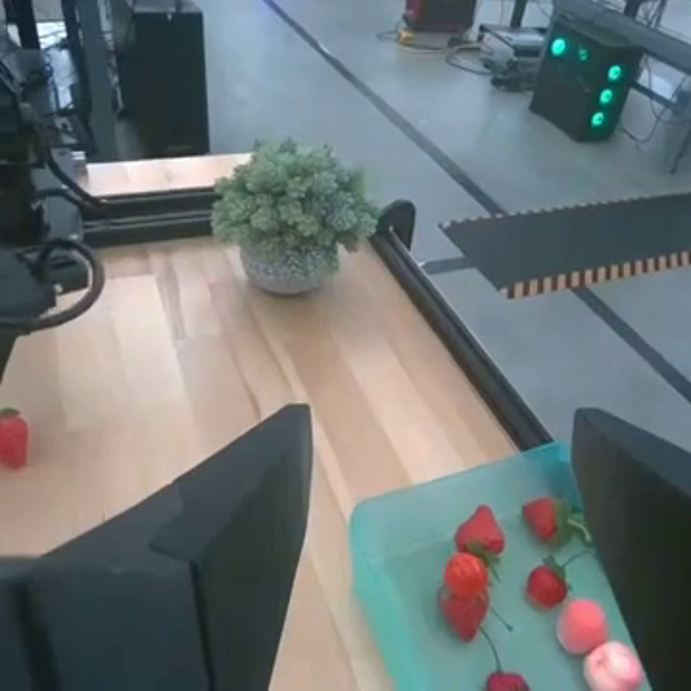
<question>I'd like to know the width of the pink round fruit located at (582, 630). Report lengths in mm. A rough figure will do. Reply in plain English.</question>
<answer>Around 30mm, I'd say.</answer>
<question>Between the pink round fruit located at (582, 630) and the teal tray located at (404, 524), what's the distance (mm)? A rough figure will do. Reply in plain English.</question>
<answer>I'd say 126mm.</answer>
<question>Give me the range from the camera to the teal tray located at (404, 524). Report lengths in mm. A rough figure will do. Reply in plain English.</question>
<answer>Its depth is about 410mm.</answer>
